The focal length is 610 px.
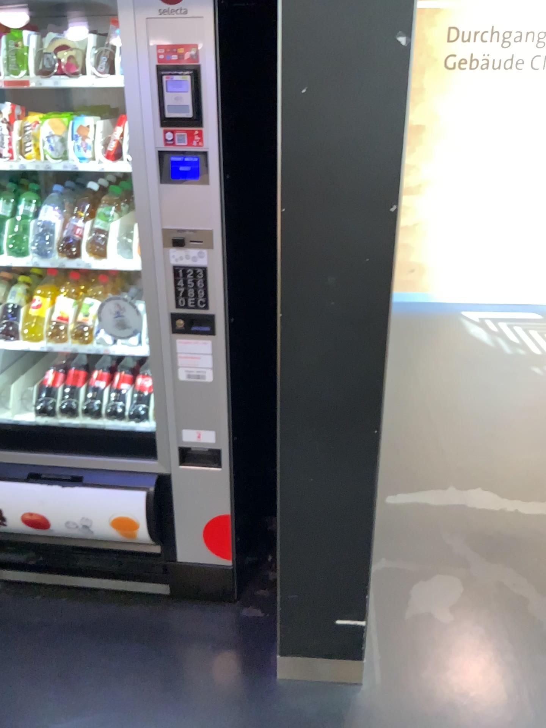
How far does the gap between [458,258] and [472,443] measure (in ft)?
7.33

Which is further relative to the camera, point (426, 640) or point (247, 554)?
point (247, 554)

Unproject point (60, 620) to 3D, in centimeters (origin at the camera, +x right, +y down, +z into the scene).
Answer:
(-68, 85, 196)

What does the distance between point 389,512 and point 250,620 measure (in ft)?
2.52

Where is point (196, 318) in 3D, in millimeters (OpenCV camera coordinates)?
(-202, -100, 1634)

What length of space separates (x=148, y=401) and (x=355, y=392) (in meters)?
0.82

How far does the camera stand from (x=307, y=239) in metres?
1.26

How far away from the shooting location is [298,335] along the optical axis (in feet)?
4.41

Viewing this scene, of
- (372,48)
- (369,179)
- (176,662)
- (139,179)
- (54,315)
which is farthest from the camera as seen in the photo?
(54,315)

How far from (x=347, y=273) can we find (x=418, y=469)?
5.54ft

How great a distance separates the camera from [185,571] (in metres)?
2.02

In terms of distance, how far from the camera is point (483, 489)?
2594 millimetres

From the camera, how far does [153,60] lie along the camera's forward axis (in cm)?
140

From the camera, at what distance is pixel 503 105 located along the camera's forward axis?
429 cm

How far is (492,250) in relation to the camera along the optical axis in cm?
472

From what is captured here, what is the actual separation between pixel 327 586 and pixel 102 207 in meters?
1.26

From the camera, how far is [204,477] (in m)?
1.84

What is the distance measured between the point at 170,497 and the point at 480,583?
3.66 ft

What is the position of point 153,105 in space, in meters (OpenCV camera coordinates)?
(-0.28, -0.59, 1.43)

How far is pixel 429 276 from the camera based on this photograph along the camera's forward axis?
4848 mm

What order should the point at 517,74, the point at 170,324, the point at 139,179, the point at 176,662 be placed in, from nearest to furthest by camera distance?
the point at 139,179 → the point at 170,324 → the point at 176,662 → the point at 517,74

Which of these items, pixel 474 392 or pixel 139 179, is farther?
pixel 474 392
